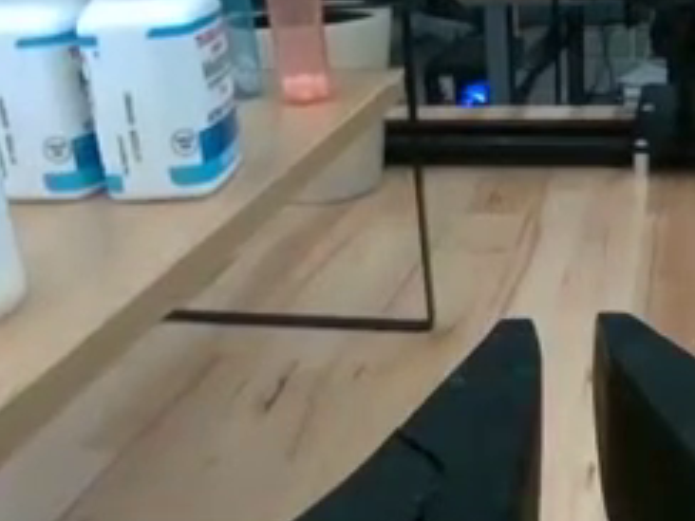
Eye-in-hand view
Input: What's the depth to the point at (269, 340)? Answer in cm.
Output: 53.5 cm
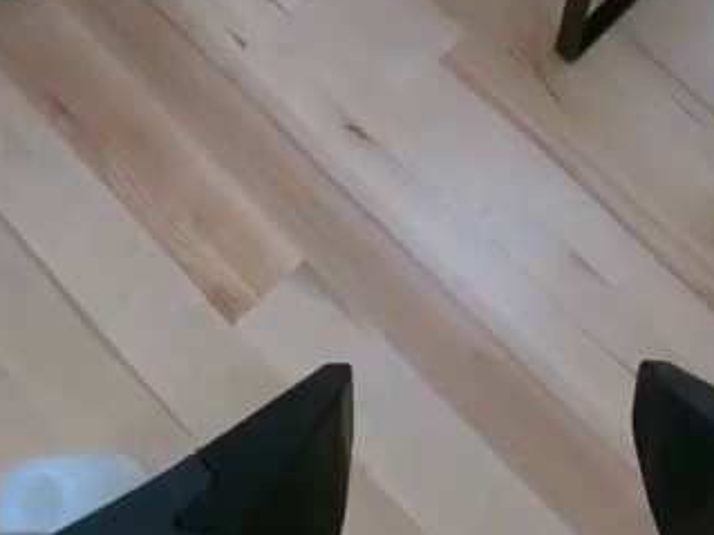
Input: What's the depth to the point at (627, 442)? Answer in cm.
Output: 29.8 cm
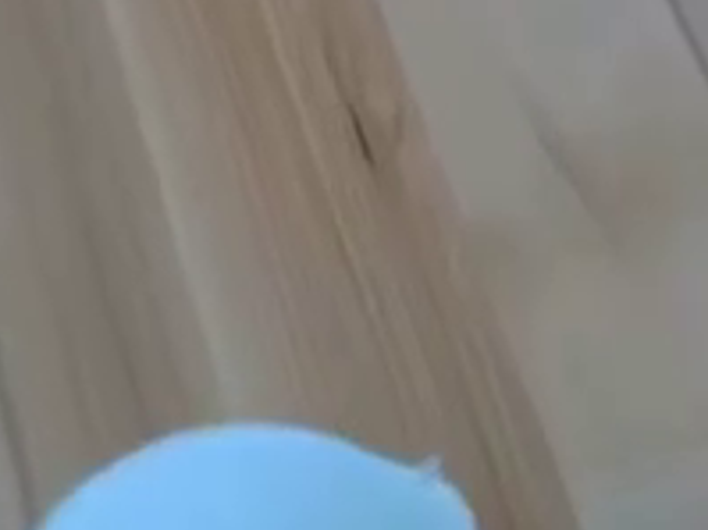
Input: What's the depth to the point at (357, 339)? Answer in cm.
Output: 17.8 cm
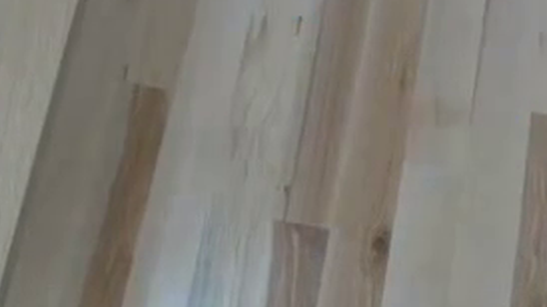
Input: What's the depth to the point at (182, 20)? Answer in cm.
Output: 51.8 cm
